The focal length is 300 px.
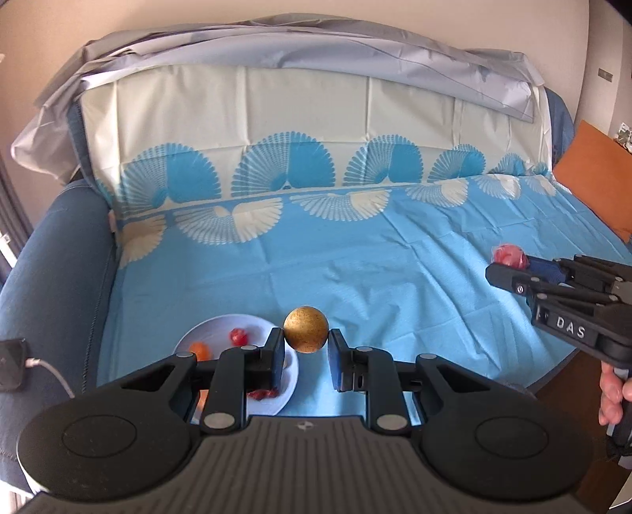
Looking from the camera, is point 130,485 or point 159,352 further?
point 159,352

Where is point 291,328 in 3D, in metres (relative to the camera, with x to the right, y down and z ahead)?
(-0.008, 0.030, 0.138)

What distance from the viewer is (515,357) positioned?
1.370 feet

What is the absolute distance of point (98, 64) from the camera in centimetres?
42.1

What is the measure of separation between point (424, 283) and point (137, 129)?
27.82 inches

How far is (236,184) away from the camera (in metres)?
0.688

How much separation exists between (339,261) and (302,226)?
0.135 metres

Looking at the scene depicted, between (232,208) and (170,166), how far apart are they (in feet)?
0.616

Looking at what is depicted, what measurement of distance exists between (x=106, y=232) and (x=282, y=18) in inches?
27.24

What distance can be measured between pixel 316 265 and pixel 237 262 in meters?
0.161

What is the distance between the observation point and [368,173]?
2.570ft

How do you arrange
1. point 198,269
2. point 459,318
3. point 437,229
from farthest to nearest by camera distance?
point 437,229 > point 198,269 > point 459,318

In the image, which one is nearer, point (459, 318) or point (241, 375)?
point (241, 375)

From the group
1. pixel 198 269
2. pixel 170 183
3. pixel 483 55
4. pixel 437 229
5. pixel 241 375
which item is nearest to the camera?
pixel 241 375

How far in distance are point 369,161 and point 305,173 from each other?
0.612ft

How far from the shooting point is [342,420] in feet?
0.202

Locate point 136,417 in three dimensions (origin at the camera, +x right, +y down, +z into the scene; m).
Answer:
(-0.041, 0.036, 0.054)

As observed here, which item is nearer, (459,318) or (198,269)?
(459,318)

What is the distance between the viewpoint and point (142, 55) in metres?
0.454

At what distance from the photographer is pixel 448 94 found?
27.60 inches

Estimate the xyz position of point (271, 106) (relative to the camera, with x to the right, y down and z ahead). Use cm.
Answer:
(-8.4, -36.7, 61.5)

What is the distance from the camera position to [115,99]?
483 millimetres

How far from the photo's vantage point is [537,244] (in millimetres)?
651
